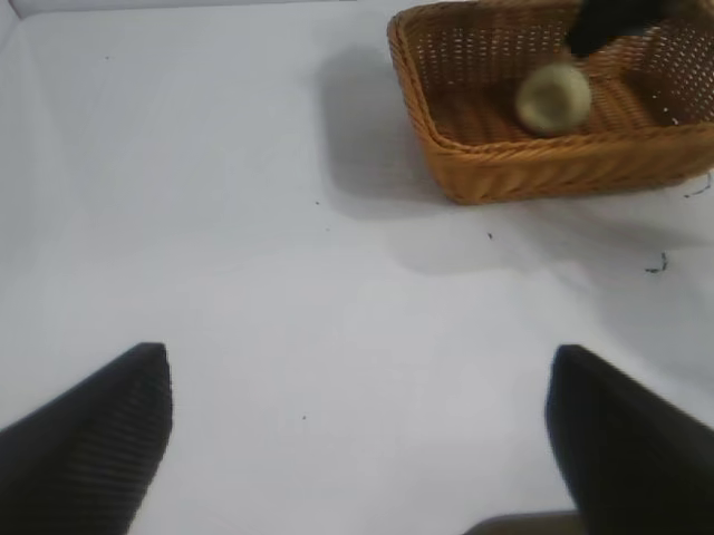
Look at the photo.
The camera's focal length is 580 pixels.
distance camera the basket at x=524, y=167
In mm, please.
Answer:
384 millimeters
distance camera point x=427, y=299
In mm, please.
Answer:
387 millimeters
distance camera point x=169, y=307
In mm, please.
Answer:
385 millimeters
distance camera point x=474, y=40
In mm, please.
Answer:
485 millimeters
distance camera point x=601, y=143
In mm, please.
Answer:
367 millimeters
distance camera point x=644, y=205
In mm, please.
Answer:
436 millimeters
